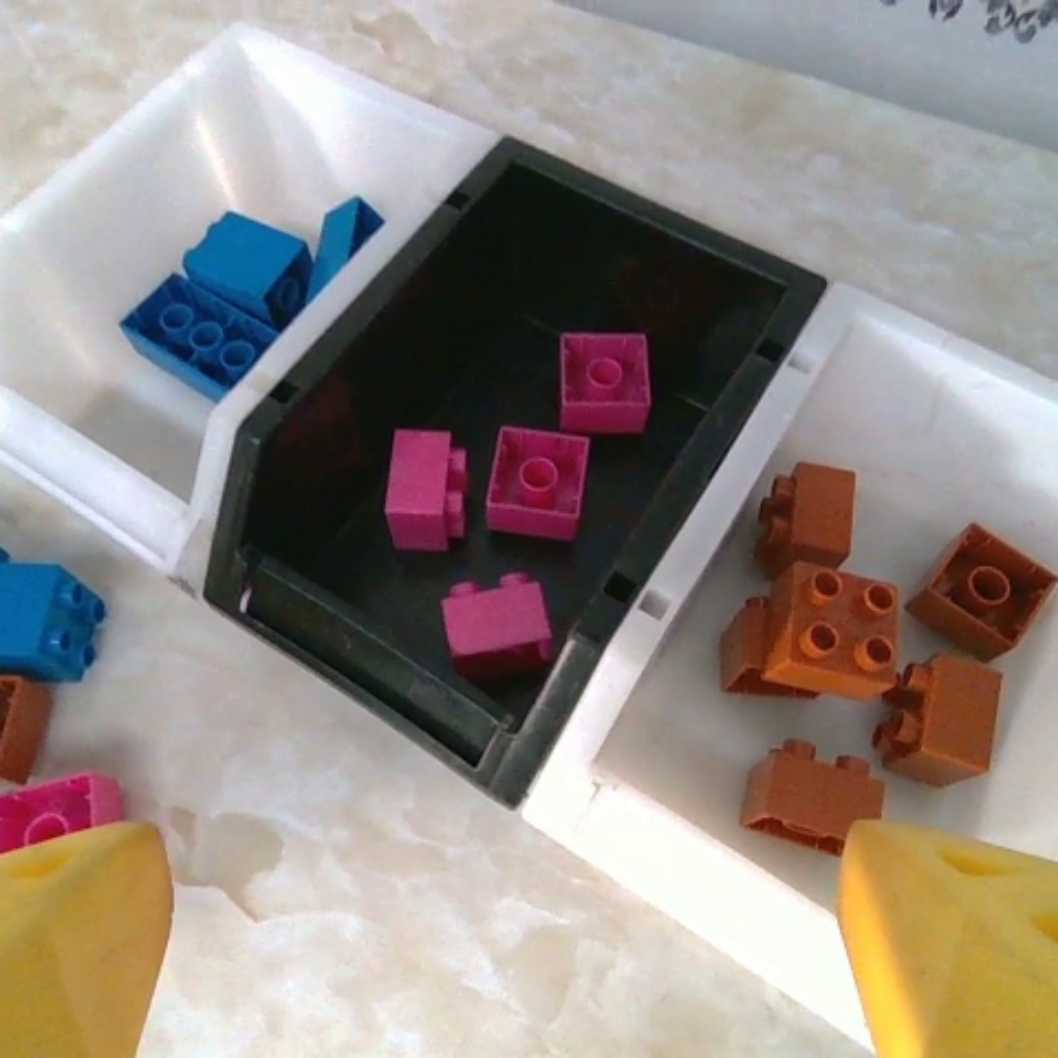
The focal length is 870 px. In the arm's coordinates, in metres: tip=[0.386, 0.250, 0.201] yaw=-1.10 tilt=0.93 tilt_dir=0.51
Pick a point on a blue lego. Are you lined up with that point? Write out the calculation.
Blue lego: pixel (184, 329)
Spot straight below the gripper: (529, 942)
Gap right in the image ~ -0.129 m
Gap up in the image ~ 0.212 m
Image right, in the arm's axes = (cos(yaw), sin(yaw)) = (cos(-1.10), sin(-1.10)) = (0.454, -0.891)
Image up, in the arm's axes = (-sin(yaw), cos(yaw)) = (0.891, 0.454)
Move = gap right * image right + gap up * image up = -0.129 * (0.454, -0.891) + 0.212 * (0.891, 0.454) = (0.130, 0.211) m
Goal = tip + move = (0.386, 0.250) + (0.130, 0.211) = (0.516, 0.461) m
Distance to move = sqrt(0.130**2 + 0.211**2) = 0.248 m
Lined up (within 0.02 m)? 0.248 >= 0.02, so no
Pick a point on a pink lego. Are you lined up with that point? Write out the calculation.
Pink lego: pixel (536, 472)
Spot straight below the gripper: (529, 942)
Gap right in the image ~ 0.005 m
Gap up in the image ~ 0.148 m
Image right, in the arm's axes = (cos(yaw), sin(yaw)) = (cos(-1.10), sin(-1.10)) = (0.454, -0.891)
Image up, in the arm's axes = (-sin(yaw), cos(yaw)) = (0.891, 0.454)
Move = gap right * image right + gap up * image up = 0.005 * (0.454, -0.891) + 0.148 * (0.891, 0.454) = (0.134, 0.063) m
Goal = tip + move = (0.386, 0.250) + (0.134, 0.063) = (0.520, 0.313) m
Distance to move = sqrt(0.134**2 + 0.063**2) = 0.148 m
Lined up (within 0.02 m)? 0.148 >= 0.02, so no
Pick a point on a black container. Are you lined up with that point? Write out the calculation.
Black container: pixel (536, 252)
Spot straight below the gripper: (529, 942)
Gap right in the image ~ 0.007 m
Gap up in the image ~ 0.225 m
Image right, in the arm's axes = (cos(yaw), sin(yaw)) = (cos(-1.10), sin(-1.10)) = (0.454, -0.891)
Image up, in the arm's axes = (-sin(yaw), cos(yaw)) = (0.891, 0.454)
Move = gap right * image right + gap up * image up = 0.007 * (0.454, -0.891) + 0.225 * (0.891, 0.454) = (0.204, 0.096) m
Goal = tip + move = (0.386, 0.250) + (0.204, 0.096) = (0.590, 0.346) m
Distance to move = sqrt(0.204**2 + 0.096**2) = 0.225 m
Lined up (within 0.02 m)? 0.225 >= 0.02, so no
